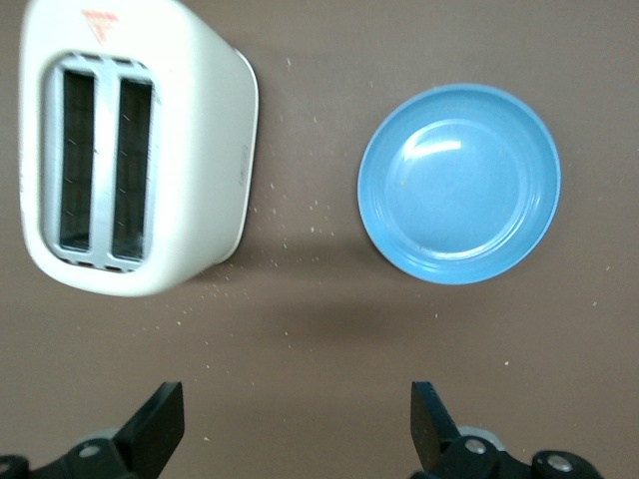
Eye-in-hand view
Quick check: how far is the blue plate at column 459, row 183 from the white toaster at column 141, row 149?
around 11.9 in

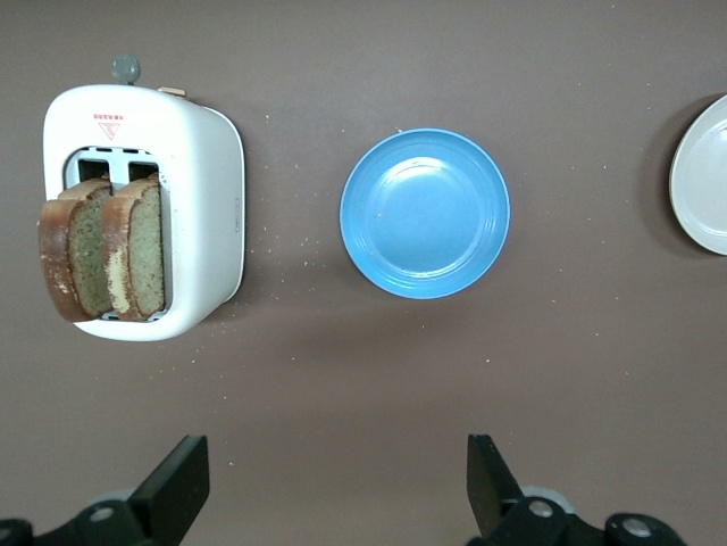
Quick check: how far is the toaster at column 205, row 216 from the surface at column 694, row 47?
around 22.4 in

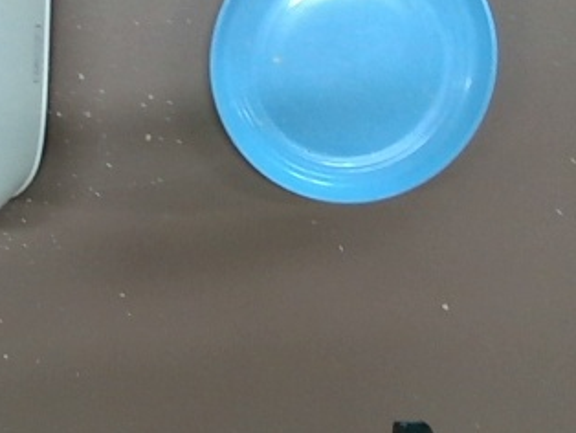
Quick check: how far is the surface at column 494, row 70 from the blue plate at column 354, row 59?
around 3.8 in

